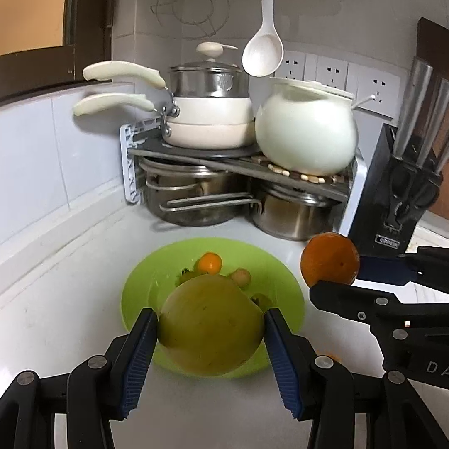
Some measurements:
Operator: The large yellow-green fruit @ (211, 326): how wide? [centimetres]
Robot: 4.5
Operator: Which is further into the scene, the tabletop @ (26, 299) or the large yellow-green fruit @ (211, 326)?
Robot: tabletop
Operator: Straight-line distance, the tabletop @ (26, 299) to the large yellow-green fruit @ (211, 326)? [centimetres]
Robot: 32.5
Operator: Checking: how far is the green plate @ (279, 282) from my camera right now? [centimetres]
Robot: 32.6
